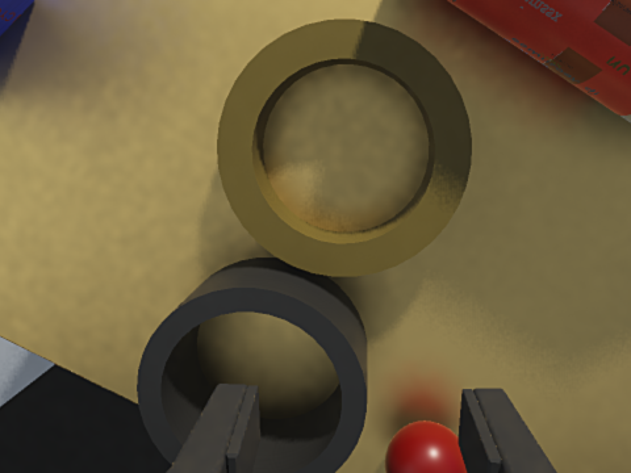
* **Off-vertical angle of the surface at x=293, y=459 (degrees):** 0
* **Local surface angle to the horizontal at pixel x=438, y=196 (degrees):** 0
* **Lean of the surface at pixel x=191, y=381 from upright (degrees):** 0
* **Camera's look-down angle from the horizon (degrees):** 76
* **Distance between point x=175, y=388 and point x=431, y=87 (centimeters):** 17.1
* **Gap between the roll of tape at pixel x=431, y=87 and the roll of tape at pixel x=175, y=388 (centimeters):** 0.5
